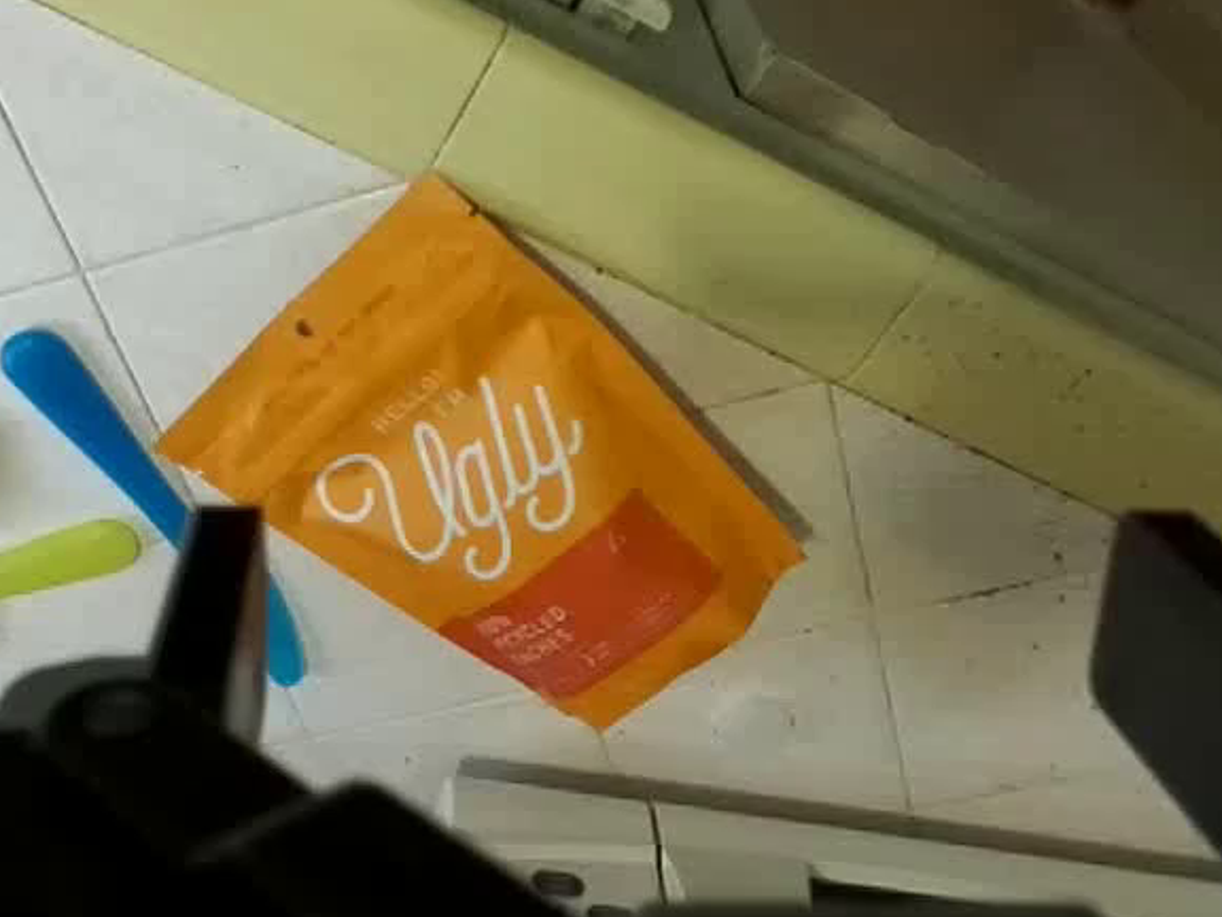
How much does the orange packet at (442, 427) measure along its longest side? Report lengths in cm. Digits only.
17.9

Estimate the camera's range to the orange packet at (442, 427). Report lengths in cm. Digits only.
49.1

